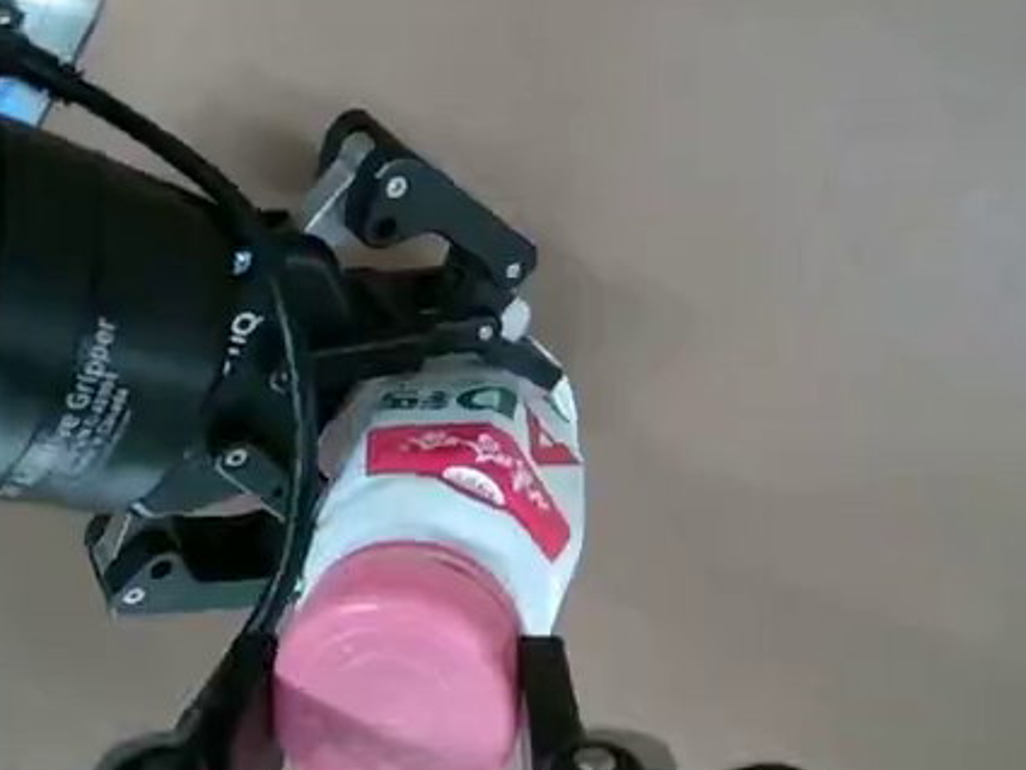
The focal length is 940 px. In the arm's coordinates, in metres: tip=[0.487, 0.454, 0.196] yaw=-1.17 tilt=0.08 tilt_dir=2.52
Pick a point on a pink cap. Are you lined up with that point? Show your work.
Pink cap: pixel (392, 713)
Where the gripper would land: (405, 674)
Offset right in the image: about 0.000 m
Offset up in the image: about 0.003 m
Image right, in the arm's axes = (cos(yaw), sin(yaw)) = (cos(-1.17), sin(-1.17)) = (0.390, -0.921)
Image up, in the arm's axes = (-sin(yaw), cos(yaw)) = (0.921, 0.390)
Move = offset right * image right + offset up * image up = 0.000 * (0.390, -0.921) + 0.003 * (0.921, 0.390) = (0.003, 0.001) m
Goal = tip + move = (0.487, 0.454) + (0.003, 0.001) = (0.490, 0.455) m
Distance to move = sqrt(0.003^2 + 0.001^2) = 0.003 m
Lined up (within 0.02 m)? 0.003 < 0.02, so yes
